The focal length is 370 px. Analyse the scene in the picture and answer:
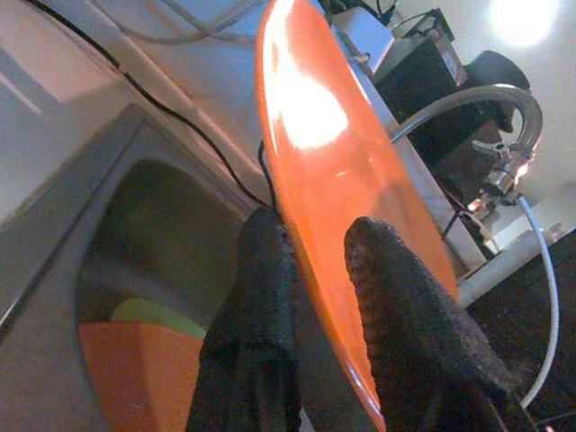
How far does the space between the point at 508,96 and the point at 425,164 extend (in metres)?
0.144

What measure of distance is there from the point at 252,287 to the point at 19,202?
0.162 m

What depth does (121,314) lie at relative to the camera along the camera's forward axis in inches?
15.52

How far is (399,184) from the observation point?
272 millimetres

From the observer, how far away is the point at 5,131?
0.201 m

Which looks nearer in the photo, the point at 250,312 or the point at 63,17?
the point at 250,312

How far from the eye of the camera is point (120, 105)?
35.8 cm

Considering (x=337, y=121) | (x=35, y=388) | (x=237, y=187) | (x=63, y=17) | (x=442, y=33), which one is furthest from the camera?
(x=442, y=33)

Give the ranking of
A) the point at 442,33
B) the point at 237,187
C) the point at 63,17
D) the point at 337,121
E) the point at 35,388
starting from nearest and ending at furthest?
the point at 35,388 → the point at 337,121 → the point at 63,17 → the point at 237,187 → the point at 442,33

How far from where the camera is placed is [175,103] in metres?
0.465

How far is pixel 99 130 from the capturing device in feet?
0.963

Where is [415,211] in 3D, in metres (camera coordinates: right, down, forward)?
(0.096, -0.006, 0.277)

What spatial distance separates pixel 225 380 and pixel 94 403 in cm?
11.1

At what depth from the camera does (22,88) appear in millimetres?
242

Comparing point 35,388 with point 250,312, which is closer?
point 250,312

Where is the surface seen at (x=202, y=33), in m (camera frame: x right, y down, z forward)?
(-0.104, -0.223, 0.432)

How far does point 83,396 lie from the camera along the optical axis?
0.137 metres

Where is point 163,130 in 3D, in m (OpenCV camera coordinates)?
(-0.142, -0.099, 0.407)

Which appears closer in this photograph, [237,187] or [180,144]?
[180,144]

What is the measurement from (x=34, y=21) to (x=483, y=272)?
27.15 inches

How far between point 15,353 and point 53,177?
11.4 cm

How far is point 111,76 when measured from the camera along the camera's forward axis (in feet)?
1.270
